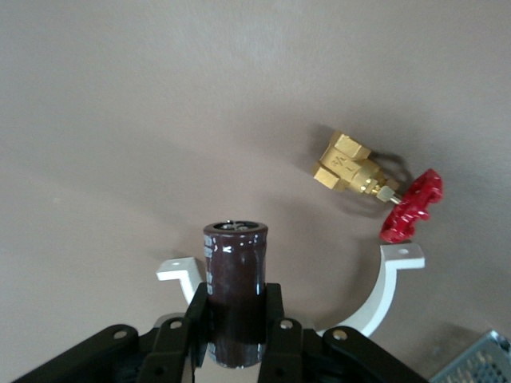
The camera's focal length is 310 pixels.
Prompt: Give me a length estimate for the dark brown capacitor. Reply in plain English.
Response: The object referred to as the dark brown capacitor is roughly 6.5 centimetres long.

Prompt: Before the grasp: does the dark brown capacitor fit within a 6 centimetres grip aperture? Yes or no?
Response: Yes

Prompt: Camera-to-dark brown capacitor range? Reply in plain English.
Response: The depth at the dark brown capacitor is 13.3 centimetres.

